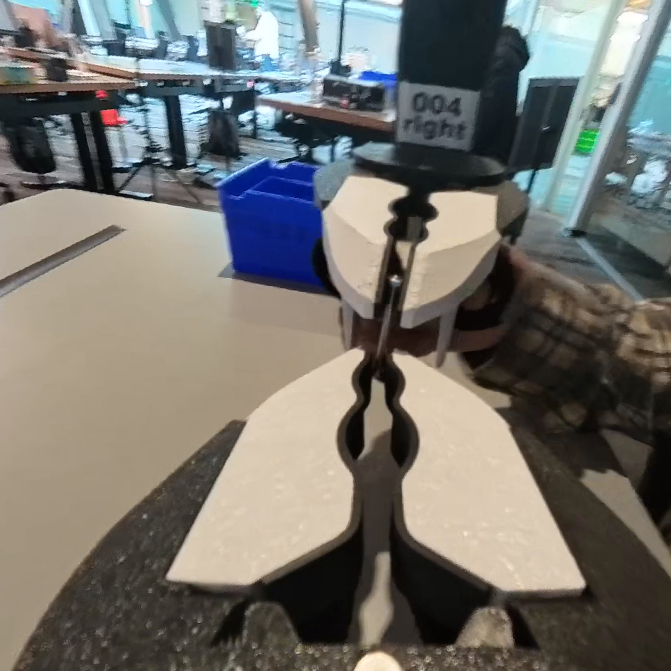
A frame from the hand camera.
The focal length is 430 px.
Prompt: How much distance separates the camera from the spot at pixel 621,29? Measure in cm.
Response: around 404.2 cm

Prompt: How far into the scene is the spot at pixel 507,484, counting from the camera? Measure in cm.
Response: around 7.5 cm

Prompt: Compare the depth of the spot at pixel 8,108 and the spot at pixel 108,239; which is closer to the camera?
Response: the spot at pixel 108,239

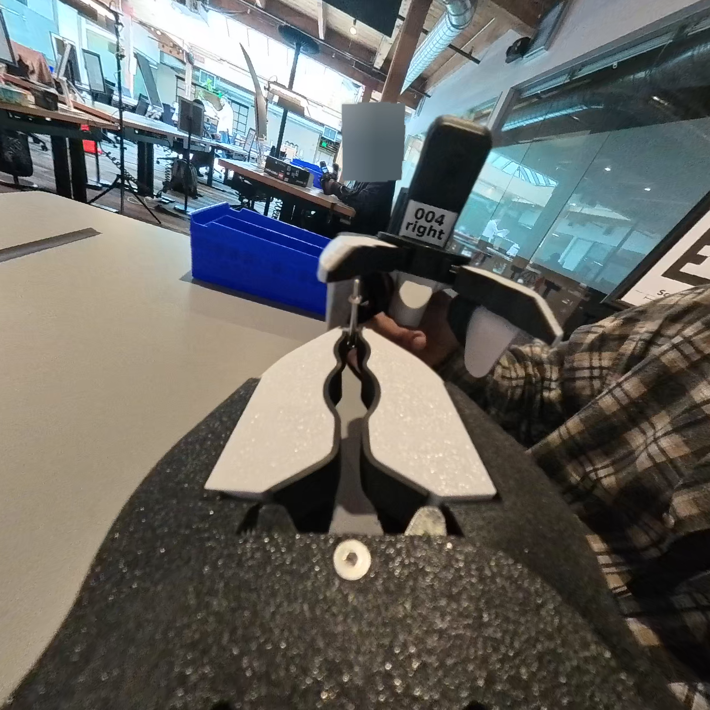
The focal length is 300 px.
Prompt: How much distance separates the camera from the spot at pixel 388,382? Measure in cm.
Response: around 9.5 cm

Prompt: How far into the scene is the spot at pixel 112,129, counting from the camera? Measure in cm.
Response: around 230.1 cm

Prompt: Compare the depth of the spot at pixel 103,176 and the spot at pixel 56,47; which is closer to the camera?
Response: the spot at pixel 56,47

